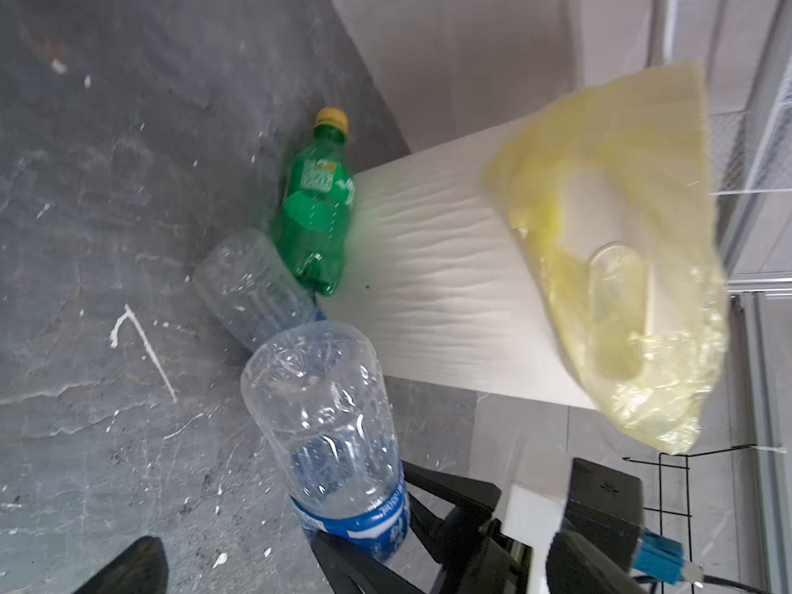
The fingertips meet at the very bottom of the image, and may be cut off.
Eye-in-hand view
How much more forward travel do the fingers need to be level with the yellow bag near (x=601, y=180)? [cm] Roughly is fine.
Close to 20 centimetres.
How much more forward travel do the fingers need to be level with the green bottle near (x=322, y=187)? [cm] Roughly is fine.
Close to 28 centimetres.
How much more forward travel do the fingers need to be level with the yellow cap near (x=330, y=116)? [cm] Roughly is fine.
Close to 35 centimetres.
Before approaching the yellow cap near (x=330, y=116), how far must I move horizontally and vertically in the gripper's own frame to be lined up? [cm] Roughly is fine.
Move the gripper 2 centimetres to the left and 9 centimetres up.
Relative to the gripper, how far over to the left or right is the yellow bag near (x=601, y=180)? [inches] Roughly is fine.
Probably 6 inches to the right.
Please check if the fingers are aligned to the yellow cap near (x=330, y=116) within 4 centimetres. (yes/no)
no
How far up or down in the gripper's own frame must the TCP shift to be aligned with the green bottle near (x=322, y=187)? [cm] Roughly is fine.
Shift 4 centimetres up.
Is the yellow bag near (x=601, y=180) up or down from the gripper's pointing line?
It's up in the gripper's frame.
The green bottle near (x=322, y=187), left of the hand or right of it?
Left for the green bottle near (x=322, y=187).
